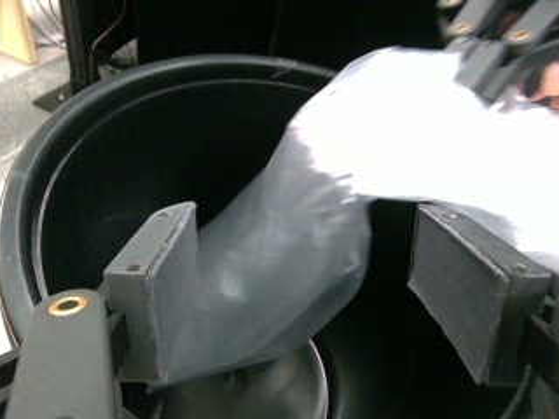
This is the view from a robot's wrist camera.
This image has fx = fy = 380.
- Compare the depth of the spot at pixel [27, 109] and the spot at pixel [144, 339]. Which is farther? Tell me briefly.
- The spot at pixel [27, 109], it's more distant.
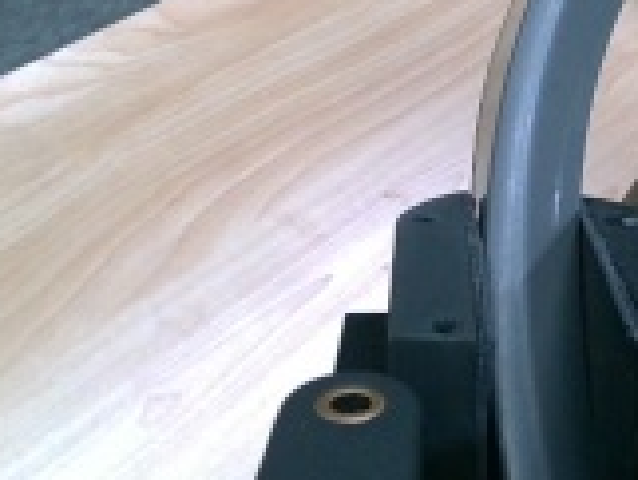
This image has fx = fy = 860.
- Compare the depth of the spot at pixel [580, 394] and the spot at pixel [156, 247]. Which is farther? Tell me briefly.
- The spot at pixel [156, 247], it's more distant.
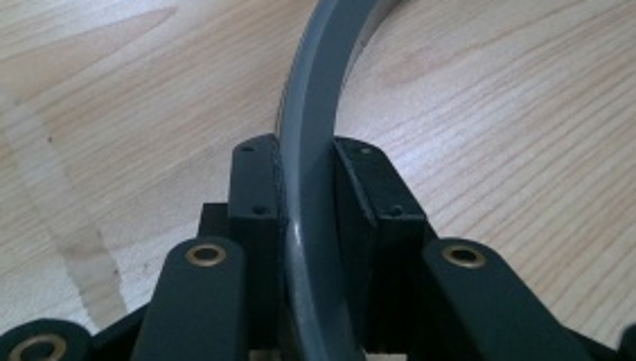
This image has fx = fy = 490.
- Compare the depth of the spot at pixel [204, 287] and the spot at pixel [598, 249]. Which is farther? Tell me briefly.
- The spot at pixel [598, 249], it's more distant.
